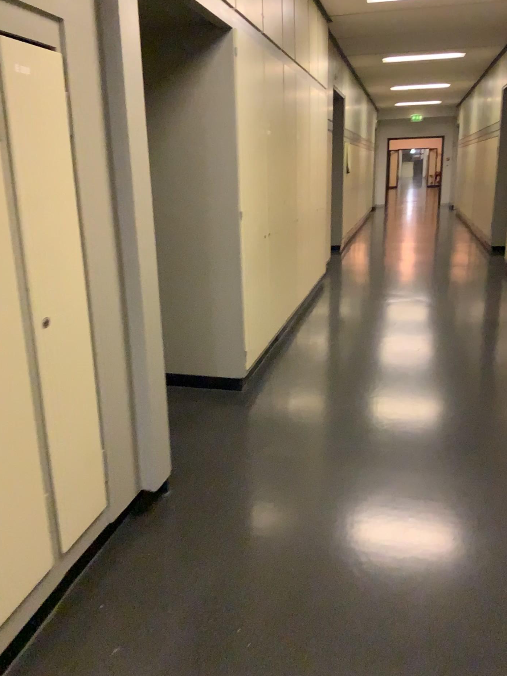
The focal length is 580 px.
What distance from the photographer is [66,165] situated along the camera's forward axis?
1.80 meters

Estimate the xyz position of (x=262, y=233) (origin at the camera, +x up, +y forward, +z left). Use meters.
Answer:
(0.74, 4.07, -0.06)

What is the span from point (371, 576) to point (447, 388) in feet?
6.42

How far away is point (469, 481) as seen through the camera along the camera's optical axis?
2664 millimetres

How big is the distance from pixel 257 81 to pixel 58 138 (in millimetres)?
2379

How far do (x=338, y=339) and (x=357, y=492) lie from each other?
2.29m

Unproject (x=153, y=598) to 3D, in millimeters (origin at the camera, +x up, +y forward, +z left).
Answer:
(-881, 1973, 338)

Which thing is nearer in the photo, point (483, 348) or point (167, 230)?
point (167, 230)

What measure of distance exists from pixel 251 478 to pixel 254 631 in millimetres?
928

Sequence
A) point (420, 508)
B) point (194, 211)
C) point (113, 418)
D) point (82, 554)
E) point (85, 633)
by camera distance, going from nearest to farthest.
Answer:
point (85, 633) < point (82, 554) < point (113, 418) < point (420, 508) < point (194, 211)

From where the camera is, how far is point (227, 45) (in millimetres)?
3216

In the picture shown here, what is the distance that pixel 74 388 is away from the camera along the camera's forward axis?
1.95 metres

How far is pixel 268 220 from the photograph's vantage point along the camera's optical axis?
4218 millimetres

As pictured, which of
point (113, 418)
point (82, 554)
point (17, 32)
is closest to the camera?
point (17, 32)

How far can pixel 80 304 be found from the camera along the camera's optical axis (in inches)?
76.4

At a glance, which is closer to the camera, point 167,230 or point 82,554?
point 82,554

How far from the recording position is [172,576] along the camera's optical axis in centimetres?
208

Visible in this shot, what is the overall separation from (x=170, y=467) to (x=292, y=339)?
221cm

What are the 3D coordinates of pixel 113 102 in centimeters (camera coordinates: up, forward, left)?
(82, 200, 49)

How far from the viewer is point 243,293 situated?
3.72m

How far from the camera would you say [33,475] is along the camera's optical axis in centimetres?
174

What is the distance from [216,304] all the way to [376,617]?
2.16 m

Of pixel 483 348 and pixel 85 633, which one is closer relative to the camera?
pixel 85 633
